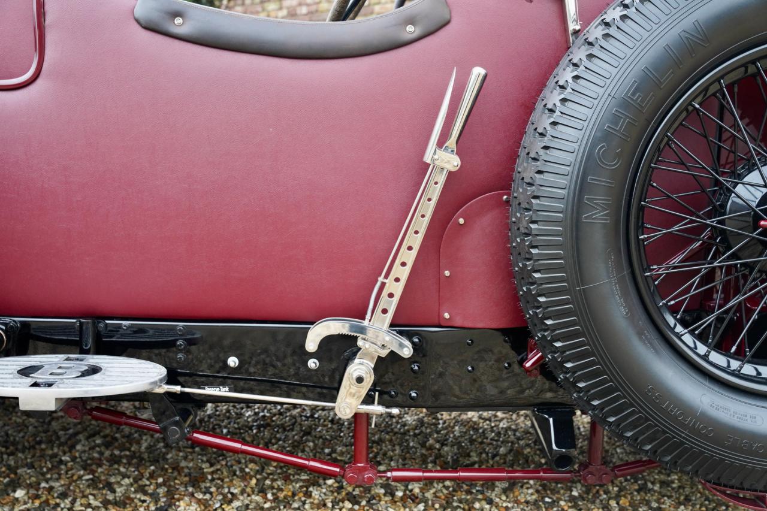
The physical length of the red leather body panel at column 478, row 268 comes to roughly 0.19 metres.
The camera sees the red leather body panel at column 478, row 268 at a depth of 1.25 metres.
